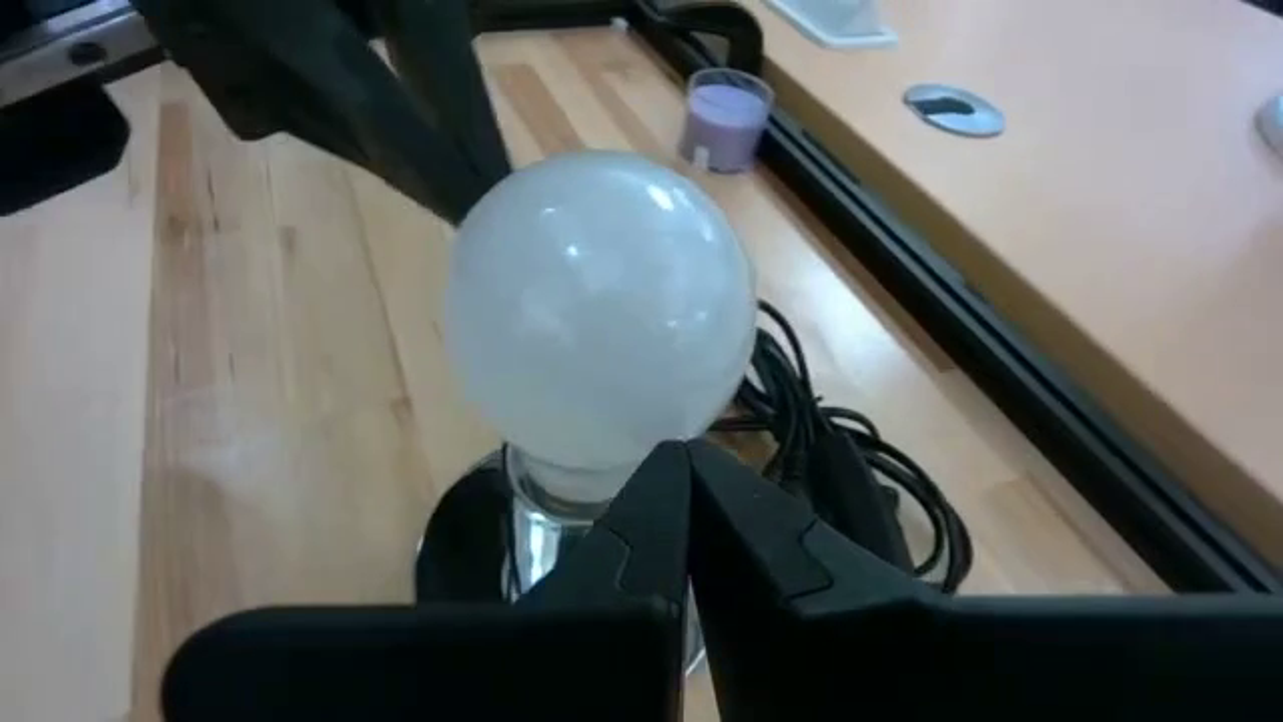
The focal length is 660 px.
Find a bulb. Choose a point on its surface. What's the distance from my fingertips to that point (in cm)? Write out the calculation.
Where the fingertips would meet: at (705, 474), depth ≈ 10.9 cm
Bulb: at (598, 291), depth ≈ 11.7 cm
Forward = object depth - fingertip depth = 11.7 - 10.9 = 0.8 cm
Right of the fingertips ≈ -1.8 cm
Down from the fingertips ≈ -3.1 cm
Straight-line distance = √(forward² + right² + down²) = √(0.8² + (-1.8)² + (-3.1)²) = 3.7 cm
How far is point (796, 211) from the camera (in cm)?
38.1
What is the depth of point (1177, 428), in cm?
29.2
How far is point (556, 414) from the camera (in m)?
0.122
